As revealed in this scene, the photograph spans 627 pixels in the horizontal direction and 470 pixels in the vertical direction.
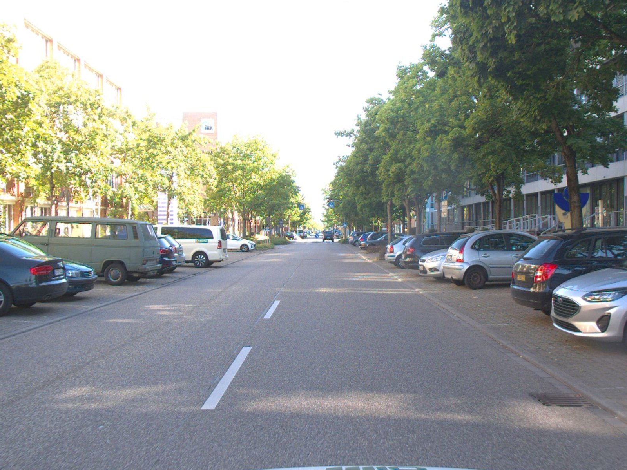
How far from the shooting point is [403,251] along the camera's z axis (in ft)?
75.1

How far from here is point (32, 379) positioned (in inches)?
277

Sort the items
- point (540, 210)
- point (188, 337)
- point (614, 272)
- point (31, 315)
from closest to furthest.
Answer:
point (614, 272), point (188, 337), point (31, 315), point (540, 210)

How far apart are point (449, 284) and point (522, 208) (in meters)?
44.2

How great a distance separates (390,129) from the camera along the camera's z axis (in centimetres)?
3068

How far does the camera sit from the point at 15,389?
656 centimetres

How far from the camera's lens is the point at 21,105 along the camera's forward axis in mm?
21377

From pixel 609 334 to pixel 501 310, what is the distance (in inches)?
172

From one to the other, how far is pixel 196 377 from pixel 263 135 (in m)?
52.2

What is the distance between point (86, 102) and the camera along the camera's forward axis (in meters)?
29.5

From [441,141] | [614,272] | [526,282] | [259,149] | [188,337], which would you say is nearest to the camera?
[614,272]

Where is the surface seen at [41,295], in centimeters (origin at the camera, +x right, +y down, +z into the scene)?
(-515, 109, 1228)

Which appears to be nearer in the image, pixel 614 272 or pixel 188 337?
pixel 614 272

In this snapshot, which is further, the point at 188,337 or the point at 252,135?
the point at 252,135

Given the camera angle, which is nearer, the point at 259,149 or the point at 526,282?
the point at 526,282

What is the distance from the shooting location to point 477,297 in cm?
1444

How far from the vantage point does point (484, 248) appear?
17.0 metres

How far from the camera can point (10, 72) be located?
65.9 ft

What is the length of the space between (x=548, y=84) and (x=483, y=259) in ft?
17.0

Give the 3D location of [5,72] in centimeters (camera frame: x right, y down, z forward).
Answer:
(-957, -483, 2013)

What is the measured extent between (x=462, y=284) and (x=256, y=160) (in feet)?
137

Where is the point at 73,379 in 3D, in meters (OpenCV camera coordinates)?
(-2.57, 1.48, 6.91)

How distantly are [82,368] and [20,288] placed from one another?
5.46 metres
